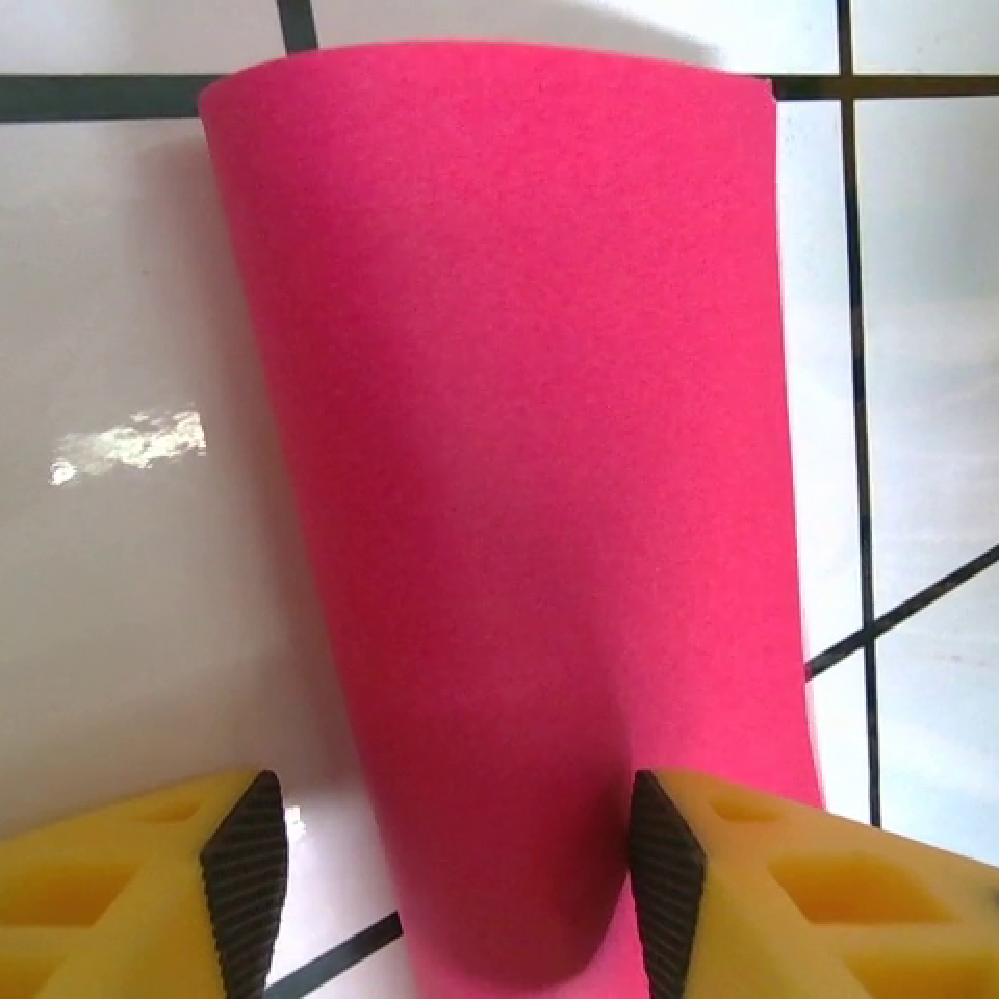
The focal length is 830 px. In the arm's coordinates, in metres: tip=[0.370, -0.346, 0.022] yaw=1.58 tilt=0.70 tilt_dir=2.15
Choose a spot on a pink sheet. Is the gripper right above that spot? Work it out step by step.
Pink sheet: pixel (504, 248)
Spot straight below the gripper: (455, 804)
Offset right in the image ≈ 0.000 m
Offset up in the image ≈ 0.060 m
Image right, in the arm's axes = (cos(yaw), sin(yaw)) = (cos(1.58), sin(1.58)) = (-0.009, 1.000)
Image up, in the arm's axes = (-sin(yaw), cos(yaw)) = (-1.000, -0.009)
Move = offset right * image right + offset up * image up = 0.000 * (-0.009, 1.000) + 0.060 * (-1.000, -0.009) = (-0.060, -0.001) m
New position = tip + move = (0.370, -0.346) + (-0.060, -0.001) = (0.310, -0.347) m
Length of the move = sqrt((-0.060)^2 + (-0.001)^2) = 0.060 m
Lined up (within 0.02 m)? 0.060 >= 0.02, so no
